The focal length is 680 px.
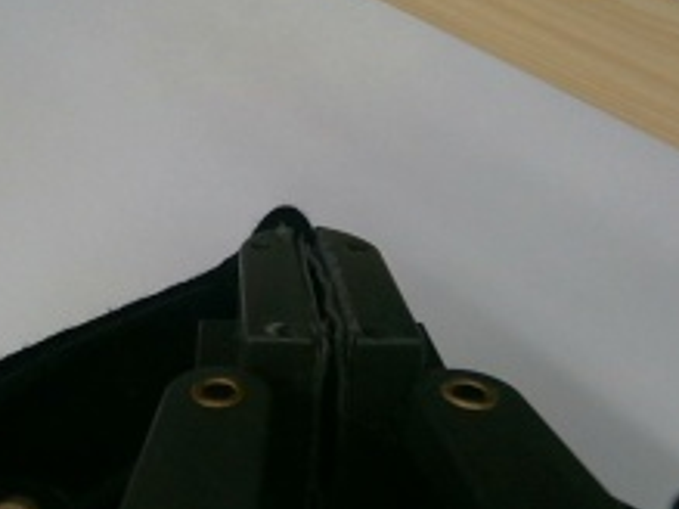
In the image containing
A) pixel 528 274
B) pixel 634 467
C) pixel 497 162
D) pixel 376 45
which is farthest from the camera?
pixel 376 45

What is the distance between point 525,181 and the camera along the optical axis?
0.242 metres

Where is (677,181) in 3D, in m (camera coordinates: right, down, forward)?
(0.109, -0.024, 0.240)

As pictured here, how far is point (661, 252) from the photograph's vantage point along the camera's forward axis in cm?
22.6

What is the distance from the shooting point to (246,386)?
2.84 inches

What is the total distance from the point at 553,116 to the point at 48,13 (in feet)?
0.760

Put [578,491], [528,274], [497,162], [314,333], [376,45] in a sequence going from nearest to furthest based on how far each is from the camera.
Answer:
[578,491]
[314,333]
[528,274]
[497,162]
[376,45]

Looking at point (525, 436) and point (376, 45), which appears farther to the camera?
point (376, 45)

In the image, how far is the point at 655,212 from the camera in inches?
9.19

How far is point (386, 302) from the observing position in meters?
0.088

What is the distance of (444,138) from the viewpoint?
0.254 m

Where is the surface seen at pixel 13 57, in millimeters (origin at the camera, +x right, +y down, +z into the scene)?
(-151, -92, 291)

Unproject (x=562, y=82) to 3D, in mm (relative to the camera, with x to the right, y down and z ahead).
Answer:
(90, -71, 292)

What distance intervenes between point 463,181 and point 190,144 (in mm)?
103

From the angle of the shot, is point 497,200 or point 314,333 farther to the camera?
point 497,200

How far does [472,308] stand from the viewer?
218 mm

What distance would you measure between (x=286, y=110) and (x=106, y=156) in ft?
0.242

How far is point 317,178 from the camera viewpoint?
247mm

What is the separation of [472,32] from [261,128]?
0.114 m

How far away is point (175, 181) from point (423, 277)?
0.098 m

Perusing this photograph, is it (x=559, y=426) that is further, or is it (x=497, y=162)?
(x=497, y=162)

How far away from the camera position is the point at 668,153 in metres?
0.246

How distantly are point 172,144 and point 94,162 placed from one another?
0.032 meters
